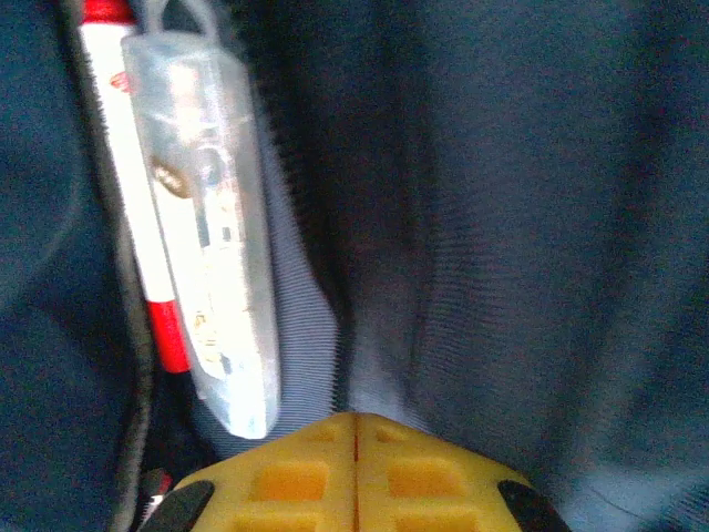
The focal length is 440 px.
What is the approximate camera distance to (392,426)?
81mm

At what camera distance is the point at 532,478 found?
0.072 meters

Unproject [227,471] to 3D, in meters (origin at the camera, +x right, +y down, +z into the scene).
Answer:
(-0.019, 0.031, 0.066)

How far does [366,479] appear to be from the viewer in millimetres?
64

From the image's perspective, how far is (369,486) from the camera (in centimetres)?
6.2

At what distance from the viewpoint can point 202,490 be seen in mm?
61

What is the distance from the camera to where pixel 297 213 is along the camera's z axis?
0.332ft

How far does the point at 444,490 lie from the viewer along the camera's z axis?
2.74 inches

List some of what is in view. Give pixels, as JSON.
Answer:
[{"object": "clear plastic case", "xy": [216, 255]}, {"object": "white marker", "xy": [127, 188]}]

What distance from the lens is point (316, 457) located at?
7.1cm

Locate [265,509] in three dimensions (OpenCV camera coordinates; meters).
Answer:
(-0.012, 0.032, 0.058)
